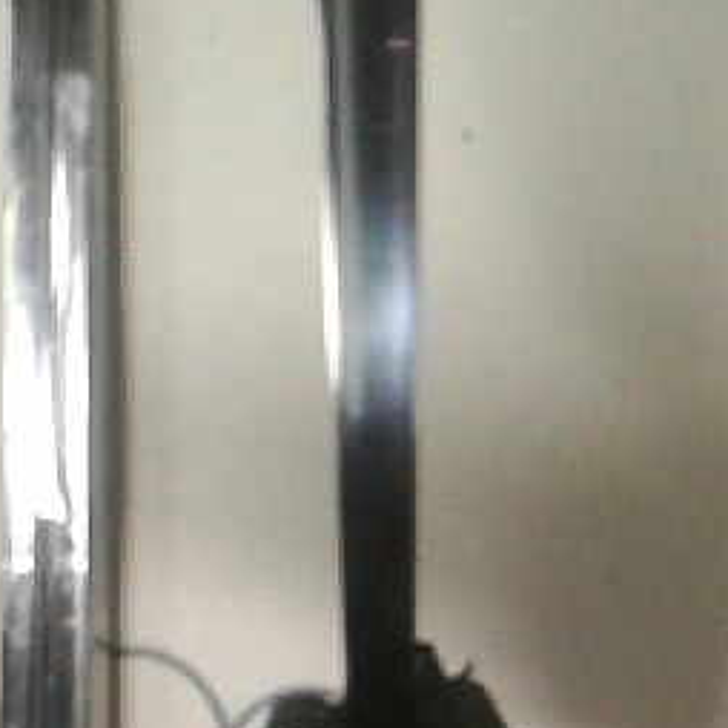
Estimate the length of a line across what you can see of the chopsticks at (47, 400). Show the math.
True span ≈ 1.3 cm
Edges: (4, 400), (113, 401)
Apparent span = √((113 - 4)² + (401 - 400)²) = 109 px
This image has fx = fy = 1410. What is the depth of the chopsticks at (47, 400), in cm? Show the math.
Distance = focal length × true span / apparent span = 1410 × 1.3 / 109 = 16.8 cm
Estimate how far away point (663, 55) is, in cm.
14.2
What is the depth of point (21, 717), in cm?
17.2
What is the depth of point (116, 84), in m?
0.15
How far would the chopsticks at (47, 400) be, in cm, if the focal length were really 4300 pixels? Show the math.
Distance = focal length × true span / apparent span = 4300 × 1.3 / 109 = 51.3 cm
